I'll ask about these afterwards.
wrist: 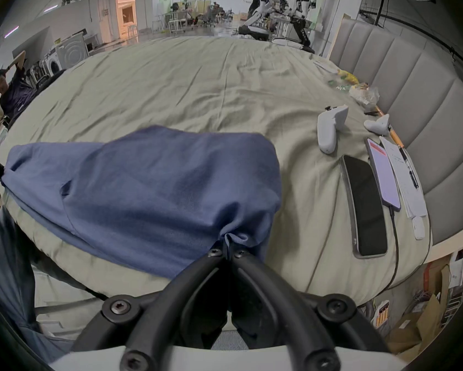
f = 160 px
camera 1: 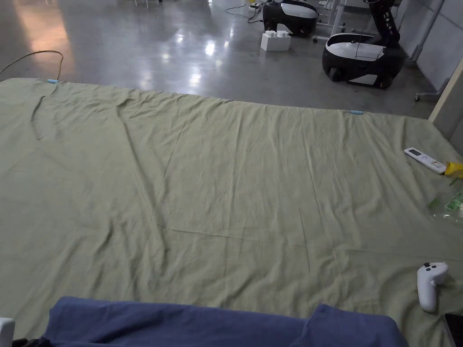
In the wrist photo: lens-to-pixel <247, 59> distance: 398 millimetres.
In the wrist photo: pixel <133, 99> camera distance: 244 millimetres.
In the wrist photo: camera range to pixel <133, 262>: 115 millimetres.
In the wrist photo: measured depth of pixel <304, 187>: 183 millimetres.
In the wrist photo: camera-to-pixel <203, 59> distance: 368 millimetres.
